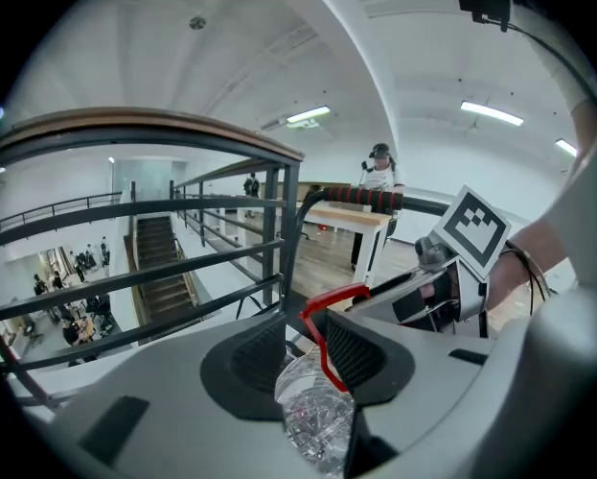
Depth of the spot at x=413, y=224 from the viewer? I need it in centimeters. Depth: 318.6 cm.
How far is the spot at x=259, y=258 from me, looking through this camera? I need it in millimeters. The camera is 880 mm from the spot at x=259, y=258.
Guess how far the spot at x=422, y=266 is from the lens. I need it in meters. Close to 0.157 m.
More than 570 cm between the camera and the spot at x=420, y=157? Nope
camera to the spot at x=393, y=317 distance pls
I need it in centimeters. The depth is 12.6 cm.
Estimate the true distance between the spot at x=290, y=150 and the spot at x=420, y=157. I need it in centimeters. 410.9 cm
